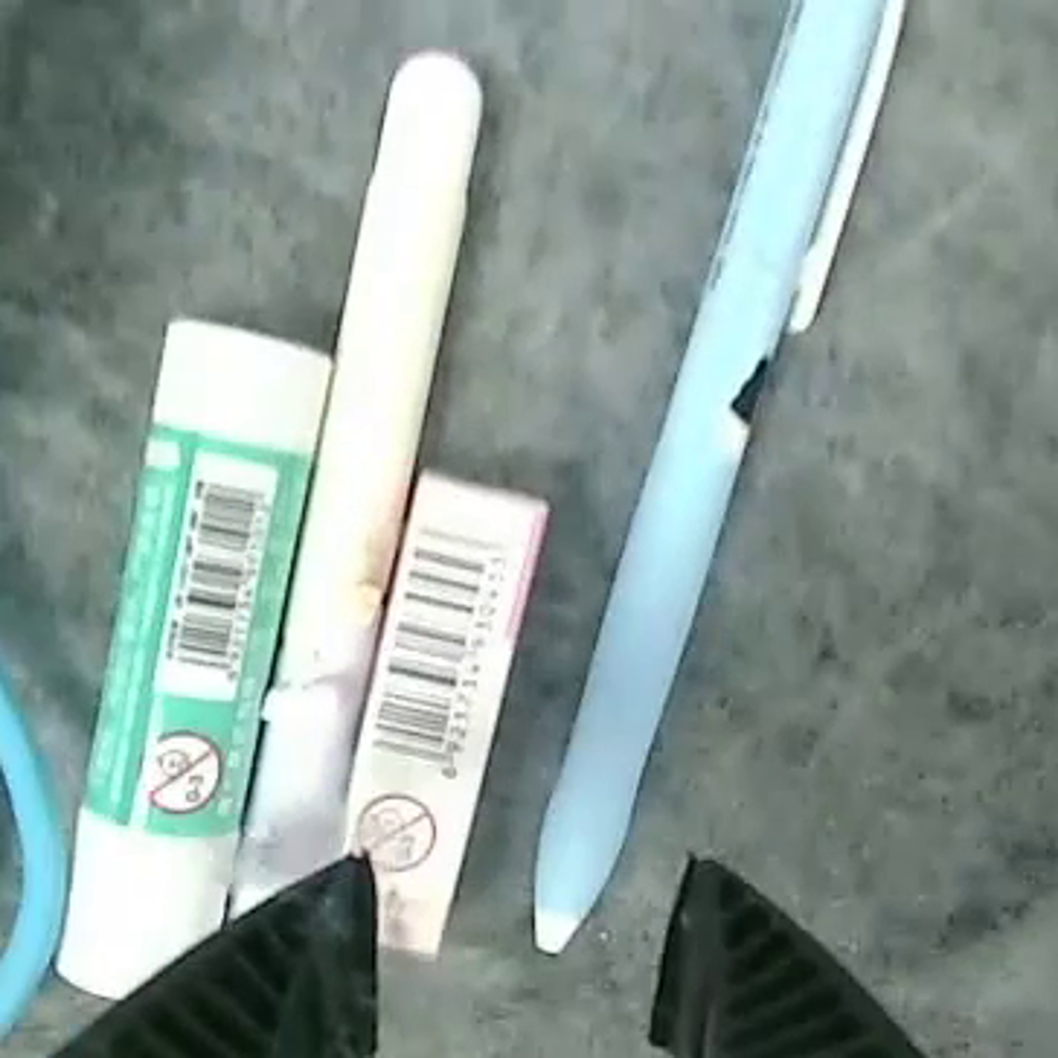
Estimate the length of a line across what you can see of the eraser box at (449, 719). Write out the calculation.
True span: about 1.6 cm
Edges: (371, 700), (495, 730)
Span in pixels = sqrt((495 - 371)^2 + (730 - 700)^2) = 128 px
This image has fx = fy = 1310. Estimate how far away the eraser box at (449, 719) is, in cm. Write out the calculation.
Distance = focal length * true span / span in pixels = 1310 * 1.6 / 128 = 16.4 cm
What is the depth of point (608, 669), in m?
0.169
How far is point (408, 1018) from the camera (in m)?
0.183
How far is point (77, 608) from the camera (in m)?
0.170
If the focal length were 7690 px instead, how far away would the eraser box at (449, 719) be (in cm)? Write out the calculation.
Distance = focal length * true span / span in pixels = 7690 * 1.6 / 128 = 96.1 cm
